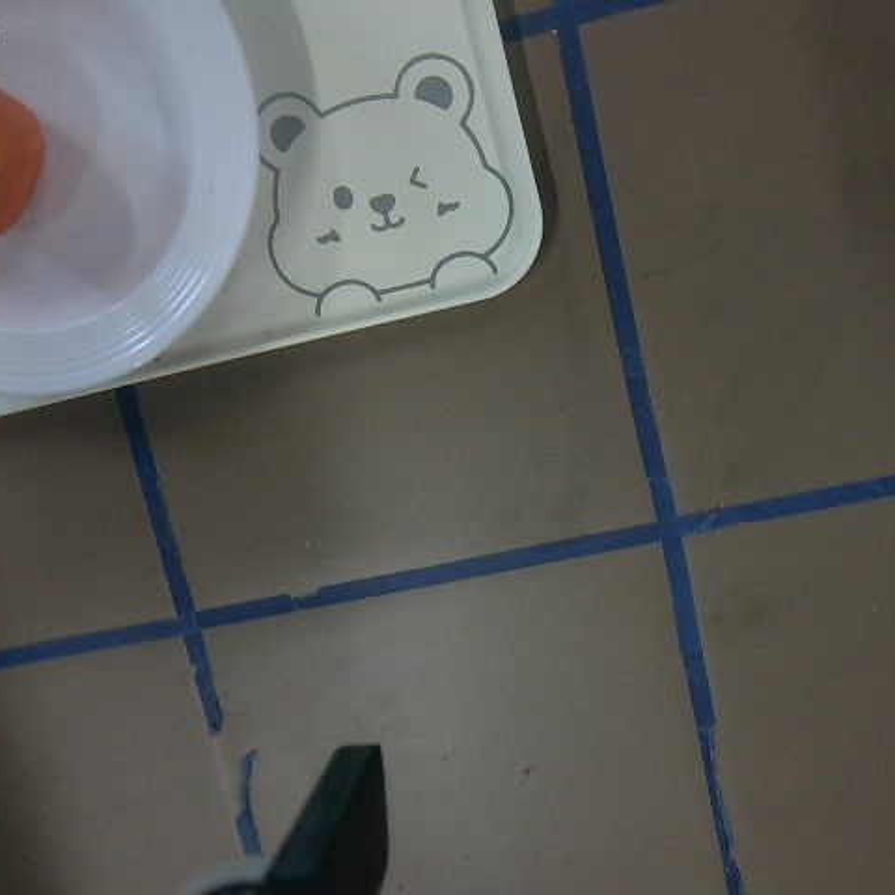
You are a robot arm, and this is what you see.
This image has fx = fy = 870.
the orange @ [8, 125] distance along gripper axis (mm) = 229
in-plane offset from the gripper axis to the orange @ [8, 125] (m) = left: 0.257 / up: 0.172
